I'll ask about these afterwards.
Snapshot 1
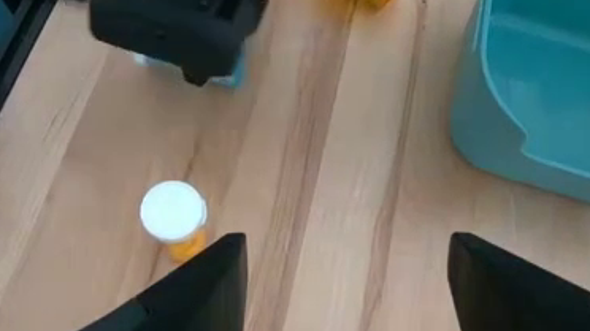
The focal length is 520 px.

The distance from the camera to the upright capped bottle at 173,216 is 21.6 cm.
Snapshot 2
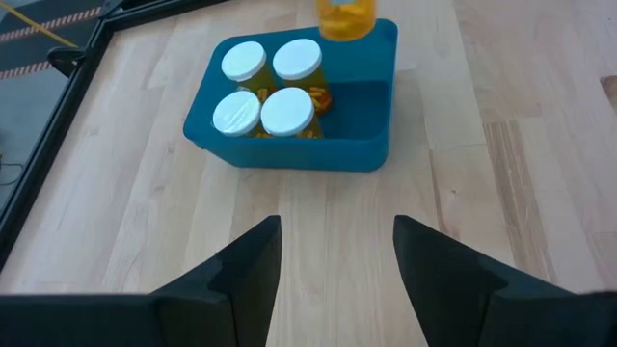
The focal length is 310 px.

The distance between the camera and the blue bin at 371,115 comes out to 30.9 cm.
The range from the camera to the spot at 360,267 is 24.9 cm.
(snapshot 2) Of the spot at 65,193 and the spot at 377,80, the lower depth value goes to the spot at 377,80.
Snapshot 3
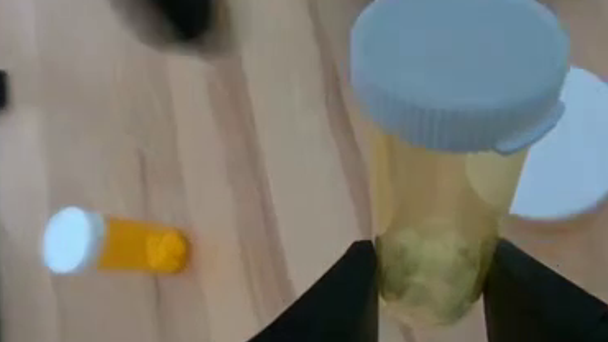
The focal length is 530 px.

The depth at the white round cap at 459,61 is 5.9 cm.
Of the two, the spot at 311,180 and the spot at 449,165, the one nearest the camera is the spot at 449,165.
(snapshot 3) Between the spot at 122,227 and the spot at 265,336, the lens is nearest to the spot at 265,336.
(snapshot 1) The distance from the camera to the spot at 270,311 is 26.4 cm.
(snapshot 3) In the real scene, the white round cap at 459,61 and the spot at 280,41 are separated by 22.0 cm, point to point.
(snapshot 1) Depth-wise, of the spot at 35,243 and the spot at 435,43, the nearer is the spot at 35,243.
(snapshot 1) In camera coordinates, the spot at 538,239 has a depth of 29.1 cm.
